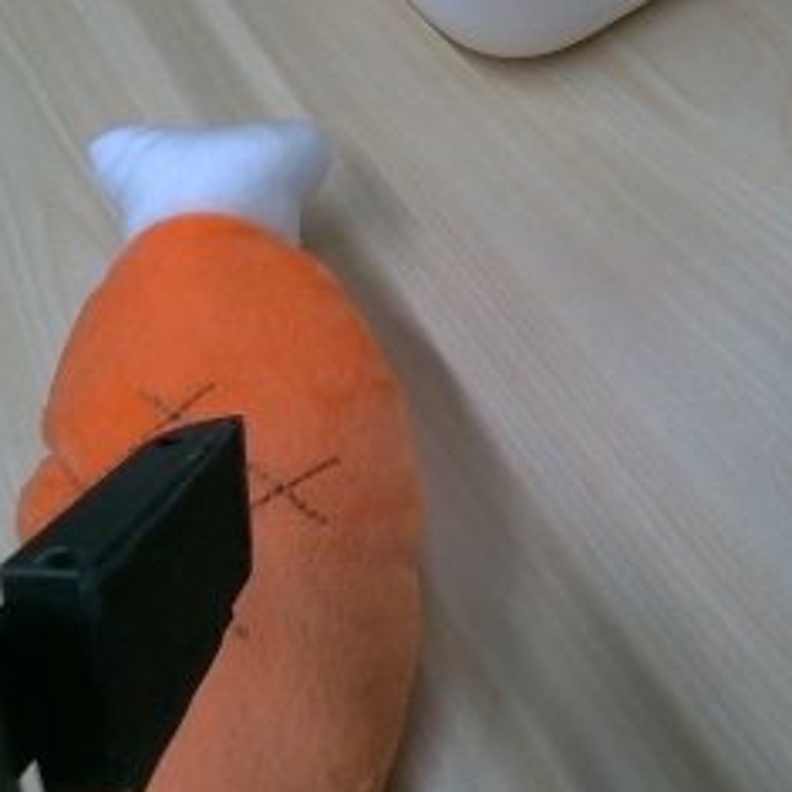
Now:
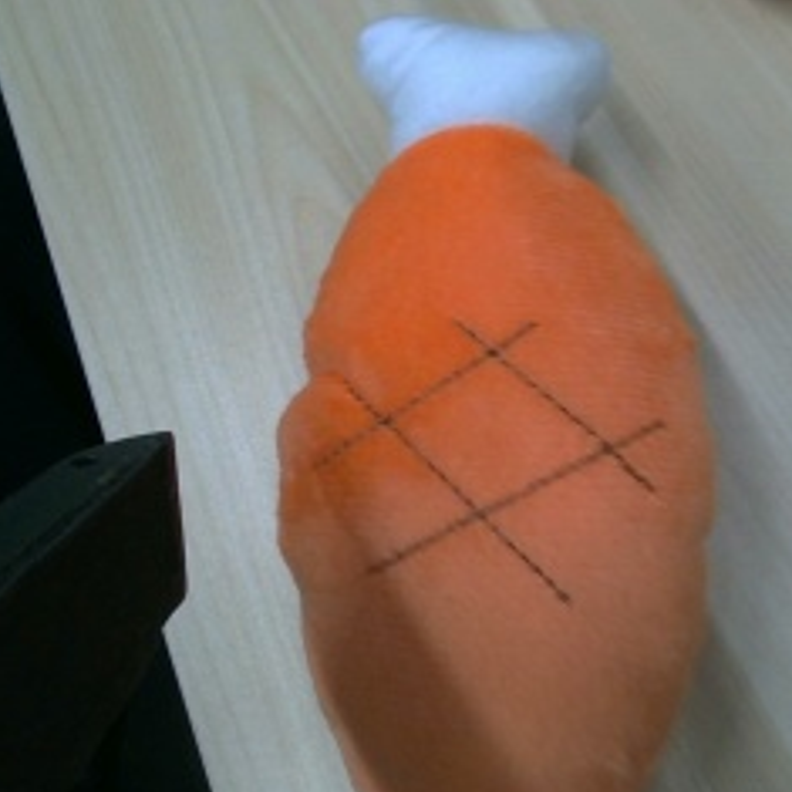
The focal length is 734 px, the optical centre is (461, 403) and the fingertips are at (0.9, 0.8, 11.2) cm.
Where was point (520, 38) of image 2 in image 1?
[230, 134]
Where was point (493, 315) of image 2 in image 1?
[176, 382]
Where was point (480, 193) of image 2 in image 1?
[173, 275]
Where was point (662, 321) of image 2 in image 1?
[345, 368]
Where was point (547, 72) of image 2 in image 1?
[252, 160]
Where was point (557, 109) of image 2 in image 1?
[267, 191]
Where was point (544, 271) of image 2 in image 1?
[225, 337]
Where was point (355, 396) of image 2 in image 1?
[65, 471]
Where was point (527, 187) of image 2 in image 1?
[219, 263]
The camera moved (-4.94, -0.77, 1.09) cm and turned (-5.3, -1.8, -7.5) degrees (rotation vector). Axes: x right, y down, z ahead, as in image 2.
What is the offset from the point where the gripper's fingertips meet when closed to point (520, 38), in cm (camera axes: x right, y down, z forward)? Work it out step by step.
Same point in image 1: (230, 134)
Lens distortion: small
Without the rotation = (230, 134) rotated by (5.3, 1.8, 7.5) degrees = (289, 29)
Disparity in x = 289 - 520 = -231 px
Pixels from centre = 289 - 461 = -172 px
Depth = (focal length * move right - pixels from centre * move ahead) / disparity = (734 * (-4.94) - (-172) * 1.09) / (-231) = (-3625.96 - (-187.48)) / (-231) = -3438.48 / (-231) = 14.9 cm
Right of the camera = (x - centre x) * depth / focal length = (520 - 461) * 14.9 / 734 = 1.2 cm
Down from the camera = (y - centre y) * depth / focal length = (38 - 403) * 14.9 / 734 = -7.4 cm
Offset = (right, down, depth) - fingertips = (1.2, -7.4, 14.9) - (0.9, 0.8, 11.2) = (0.3, -8.2, 3.7) cm
If I closed now, would that point be between the fingertips? no
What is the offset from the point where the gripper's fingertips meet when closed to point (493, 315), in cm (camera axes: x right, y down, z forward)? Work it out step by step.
Same point in image 1: (176, 382)
Lens distortion: small
Without the rotation = (176, 382) rotated by (5.3, 1.8, 7.5) degrees = (209, 279)
Disparity in x = 209 - 493 = -284 px
Pixels from centre = 209 - 461 = -252 px
Depth = (focal length * move right - pixels from centre * move ahead) / disparity = (734 * (-4.94) - (-252) * 1.09) / (-284) = (-3625.96 - (-274.68)) / (-284) = -3351.28 / (-284) = 11.8 cm
Right of the camera = (x - centre x) * depth / focal length = (493 - 461) * 11.8 / 734 = 0.5 cm
Down from the camera = (y - centre y) * depth / focal length = (315 - 403) * 11.8 / 734 = -1.4 cm
Offset = (right, down, depth) - fingertips = (0.5, -1.4, 11.8) - (0.9, 0.8, 11.2) = (-0.4, -2.2, 0.6) cm
If I closed now, would that point be between the fingertips? no
